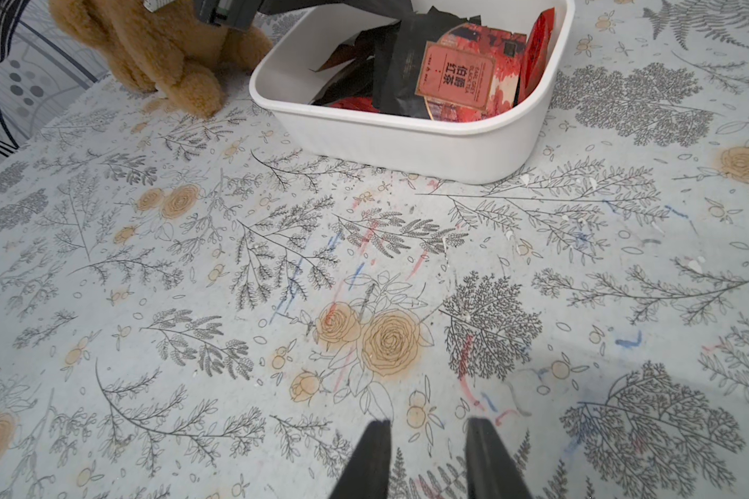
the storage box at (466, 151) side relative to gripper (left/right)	Right.
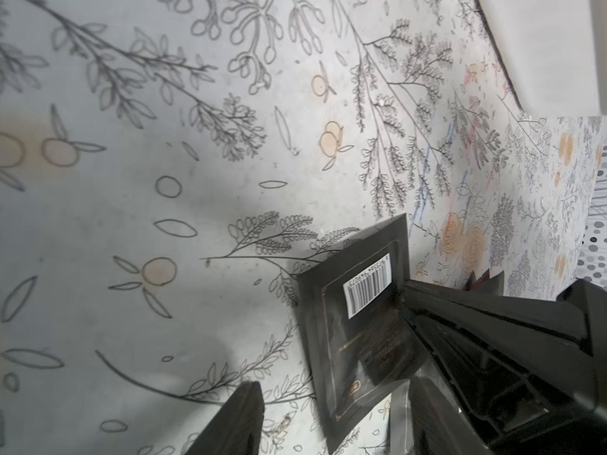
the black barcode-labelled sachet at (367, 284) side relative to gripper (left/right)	Right.
